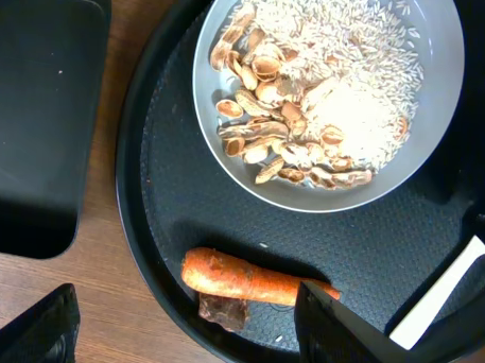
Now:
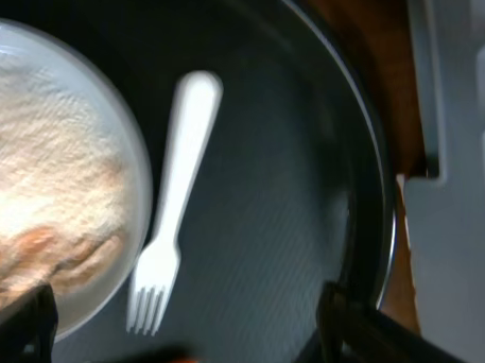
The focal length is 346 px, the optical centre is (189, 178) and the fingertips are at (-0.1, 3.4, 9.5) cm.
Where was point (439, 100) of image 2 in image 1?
out of view
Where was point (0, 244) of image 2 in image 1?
[312, 120]
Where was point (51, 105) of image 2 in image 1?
[402, 57]
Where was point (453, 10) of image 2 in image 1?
out of view
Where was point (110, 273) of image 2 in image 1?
[345, 194]
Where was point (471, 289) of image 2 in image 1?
out of view
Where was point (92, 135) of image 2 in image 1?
[408, 95]
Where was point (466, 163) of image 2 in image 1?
out of view
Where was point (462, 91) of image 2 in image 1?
out of view
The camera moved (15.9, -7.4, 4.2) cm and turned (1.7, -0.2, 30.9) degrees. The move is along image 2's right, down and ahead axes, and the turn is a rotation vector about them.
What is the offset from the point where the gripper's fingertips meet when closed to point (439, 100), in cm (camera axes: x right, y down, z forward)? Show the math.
Same point in image 1: out of view, so can't triangulate
Estimated depth ≈ 20.1 cm
Right of the camera ≈ 14.7 cm
Down from the camera ≈ -4.6 cm
Offset = (right, down, depth) - fingertips = (14.7, -4.6, 20.1) - (-0.1, 3.4, 9.5) = (14.8, -8.0, 10.6) cm
Would the fingertips close on that exact spot? no
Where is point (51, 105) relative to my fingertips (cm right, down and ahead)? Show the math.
Same point in image 1: (402, 57)
Lens distortion: small
With the camera's turn undone = (402, 57) rotated by (-1.7, 0.2, -30.9) degrees = (312, -23)
Disparity in x = 312 - 51 = 261 px
Pixels from centre = 312 - 189 = 123 px
Depth = (focal length · move right - pixels from centre · move ahead) / disparity = (346 · 15.9 - 123 · 4.2) / 261 = (5501.4 - 516.6) / 261 = 4984.8 / 261 = 19.1 cm
Right of the camera = (x - centre x) · depth / focal length = (51 - 189) · 19.1 / 346 = -7.6 cm
Down from the camera = (y - centre y) · depth / focal length = (105 - 178) · 19.1 / 346 = -4.0 cm
Offset = (right, down, depth) - fingertips = (-7.6, -4.0, 19.1) - (-0.1, 3.4, 9.5) = (-7.5, -7.4, 9.6) cm
Would the fingertips close on that exact spot? no
